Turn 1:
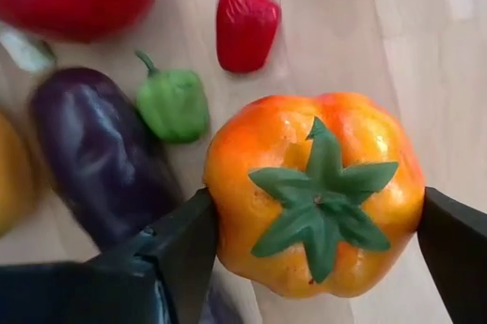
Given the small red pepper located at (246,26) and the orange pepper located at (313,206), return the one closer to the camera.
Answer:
the orange pepper
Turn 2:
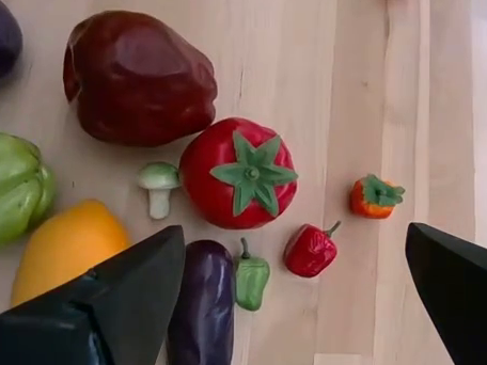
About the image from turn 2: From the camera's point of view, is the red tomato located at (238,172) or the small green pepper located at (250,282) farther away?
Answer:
the small green pepper
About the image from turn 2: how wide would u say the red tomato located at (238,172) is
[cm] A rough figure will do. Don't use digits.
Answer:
six centimetres
